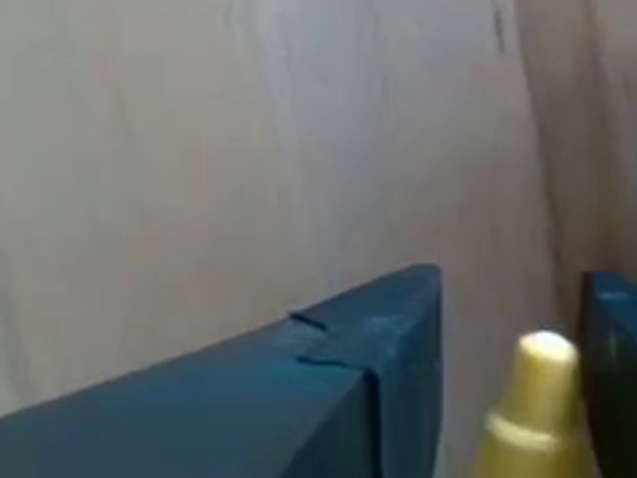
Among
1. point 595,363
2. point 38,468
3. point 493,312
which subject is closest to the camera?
point 38,468

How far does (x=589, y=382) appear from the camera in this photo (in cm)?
9.7

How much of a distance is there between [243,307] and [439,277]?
3.1cm

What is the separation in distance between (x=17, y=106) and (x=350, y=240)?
0.05 m

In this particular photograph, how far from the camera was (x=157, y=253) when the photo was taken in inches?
4.99

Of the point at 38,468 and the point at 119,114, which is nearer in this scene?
the point at 38,468

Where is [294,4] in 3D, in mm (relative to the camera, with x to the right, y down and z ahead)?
(-3, -31, 114)

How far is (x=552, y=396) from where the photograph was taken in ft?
0.32

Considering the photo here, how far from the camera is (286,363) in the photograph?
0.08 metres

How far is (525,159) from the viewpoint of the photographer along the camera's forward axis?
10.9cm

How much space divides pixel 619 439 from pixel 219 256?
6.0cm

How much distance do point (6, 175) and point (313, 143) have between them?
1.80 inches

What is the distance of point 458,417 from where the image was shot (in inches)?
4.67

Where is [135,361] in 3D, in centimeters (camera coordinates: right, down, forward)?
(-2.5, 1.7, 13.1)

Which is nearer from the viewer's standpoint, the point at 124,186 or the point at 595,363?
the point at 595,363

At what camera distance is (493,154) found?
0.363 feet

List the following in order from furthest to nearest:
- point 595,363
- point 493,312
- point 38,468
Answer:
point 493,312, point 595,363, point 38,468

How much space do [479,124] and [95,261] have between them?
0.190ft

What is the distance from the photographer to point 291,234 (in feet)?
0.40

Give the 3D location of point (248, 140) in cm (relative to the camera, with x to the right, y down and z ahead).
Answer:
(-0.9, -1.3, 12.0)

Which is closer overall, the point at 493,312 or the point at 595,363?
the point at 595,363

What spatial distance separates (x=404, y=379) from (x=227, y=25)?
60 millimetres

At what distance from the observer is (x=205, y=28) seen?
119mm
